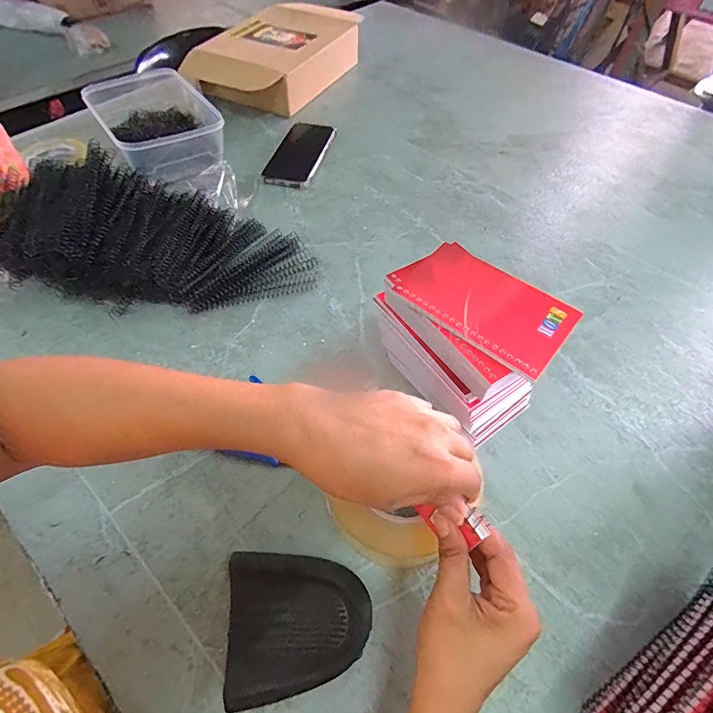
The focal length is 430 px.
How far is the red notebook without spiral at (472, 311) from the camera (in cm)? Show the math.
Edges: (391, 272), (549, 363)
Actual size parallel to the image plane ≈ 14.8 cm
Size in pixels = √((549 − 391)² + (363 − 272)²) = 182 px
Distance = focal length × actual size / size in pixels = 430 × 14.8 / 182 = 35.0 cm
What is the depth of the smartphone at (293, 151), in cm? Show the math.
Edges: (317, 124), (280, 185)
Actual size parallel to the image plane ≈ 11.7 cm
Size in pixels = √((317 − 280)² + (185 − 124)²) = 71 px
Distance = focal length × actual size / size in pixels = 430 × 11.7 / 71 = 70.9 cm
